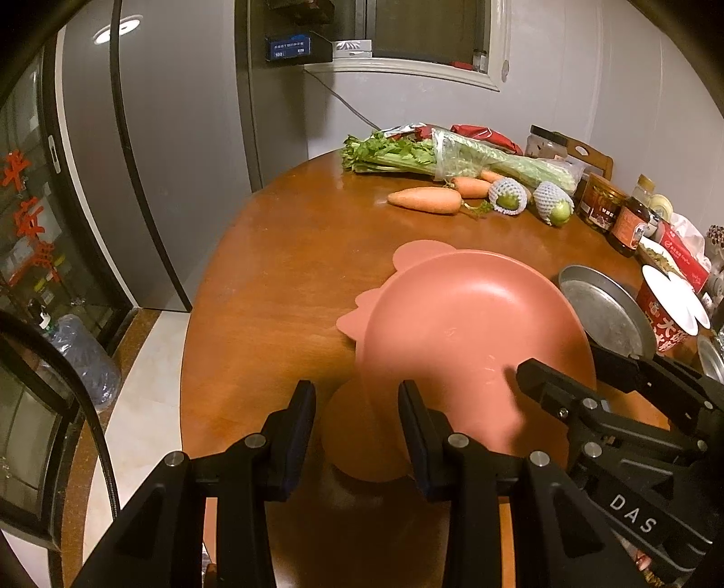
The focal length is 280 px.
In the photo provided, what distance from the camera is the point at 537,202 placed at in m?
0.326

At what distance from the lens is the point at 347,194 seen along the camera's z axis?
0.344 meters

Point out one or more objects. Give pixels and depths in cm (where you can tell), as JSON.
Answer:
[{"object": "grey fridge", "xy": [149, 135]}, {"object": "wooden table", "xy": [280, 272], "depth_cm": 22.9}, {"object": "pink animal-shaped plate", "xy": [409, 251]}]

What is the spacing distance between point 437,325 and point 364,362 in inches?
2.37

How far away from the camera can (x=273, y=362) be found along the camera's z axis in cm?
16.9

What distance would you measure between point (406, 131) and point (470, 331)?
412 mm

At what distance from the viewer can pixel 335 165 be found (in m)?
0.434

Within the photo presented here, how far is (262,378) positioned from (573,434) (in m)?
0.165

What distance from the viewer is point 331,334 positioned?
18.5 centimetres

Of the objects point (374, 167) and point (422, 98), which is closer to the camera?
point (374, 167)

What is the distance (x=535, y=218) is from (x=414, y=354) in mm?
348

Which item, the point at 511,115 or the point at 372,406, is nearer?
the point at 372,406

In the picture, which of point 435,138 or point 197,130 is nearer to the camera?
point 435,138

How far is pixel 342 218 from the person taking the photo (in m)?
0.296

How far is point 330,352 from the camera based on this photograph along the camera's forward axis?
0.574 feet

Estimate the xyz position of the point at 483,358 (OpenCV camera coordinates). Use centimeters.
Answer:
(7.3, 2.5, 15.1)

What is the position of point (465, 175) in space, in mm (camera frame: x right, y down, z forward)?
(160, -213, 360)

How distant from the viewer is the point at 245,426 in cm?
13.8
